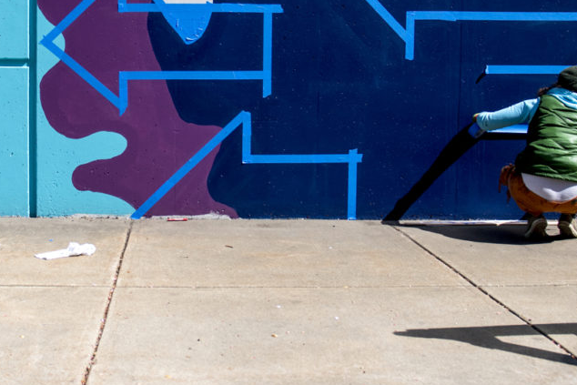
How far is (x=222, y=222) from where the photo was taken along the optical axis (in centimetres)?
661

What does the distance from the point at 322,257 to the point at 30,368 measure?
2.48m

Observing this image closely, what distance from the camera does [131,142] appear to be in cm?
656

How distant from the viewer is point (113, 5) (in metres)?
6.44

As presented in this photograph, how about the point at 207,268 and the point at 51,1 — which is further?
the point at 51,1

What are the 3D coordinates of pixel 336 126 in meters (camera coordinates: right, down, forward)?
(0.40, -0.55, 6.69)

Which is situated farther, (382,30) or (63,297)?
(382,30)

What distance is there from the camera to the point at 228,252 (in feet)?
18.5

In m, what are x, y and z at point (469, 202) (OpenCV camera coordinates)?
(1.53, 0.08, 6.87)

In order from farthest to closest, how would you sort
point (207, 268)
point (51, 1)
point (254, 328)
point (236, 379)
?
1. point (51, 1)
2. point (207, 268)
3. point (254, 328)
4. point (236, 379)

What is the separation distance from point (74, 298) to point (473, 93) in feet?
12.6

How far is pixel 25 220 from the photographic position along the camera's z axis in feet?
21.1

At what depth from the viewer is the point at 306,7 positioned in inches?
259

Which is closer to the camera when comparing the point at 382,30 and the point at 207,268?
the point at 207,268

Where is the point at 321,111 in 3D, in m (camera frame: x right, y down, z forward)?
(0.28, -0.67, 6.67)

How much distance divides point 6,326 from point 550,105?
4111mm

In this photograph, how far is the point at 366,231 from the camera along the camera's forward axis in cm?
642

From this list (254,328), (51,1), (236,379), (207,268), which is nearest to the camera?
(236,379)

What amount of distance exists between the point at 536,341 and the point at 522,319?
1.10ft

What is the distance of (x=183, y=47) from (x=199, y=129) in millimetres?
680

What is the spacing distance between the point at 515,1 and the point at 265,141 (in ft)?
7.87

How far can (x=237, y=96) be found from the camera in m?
6.59

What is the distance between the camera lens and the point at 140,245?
577cm
